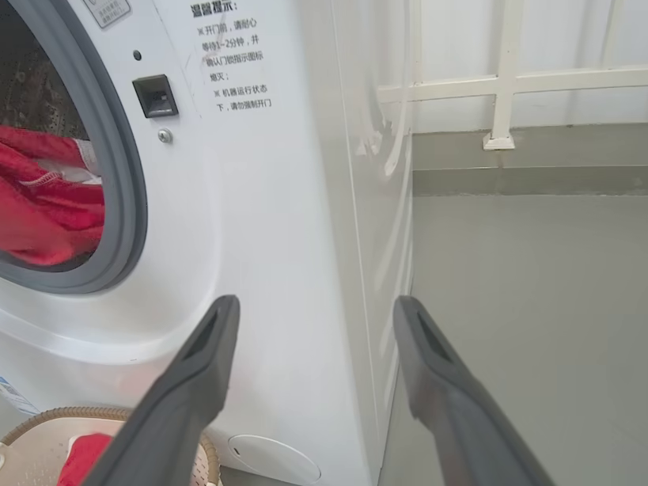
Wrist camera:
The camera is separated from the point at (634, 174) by 80 centimeters.
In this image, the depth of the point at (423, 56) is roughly 87 centimeters.
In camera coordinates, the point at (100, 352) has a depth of 38 centimeters.
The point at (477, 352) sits 56 centimeters from the camera.
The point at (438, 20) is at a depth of 83 centimeters.
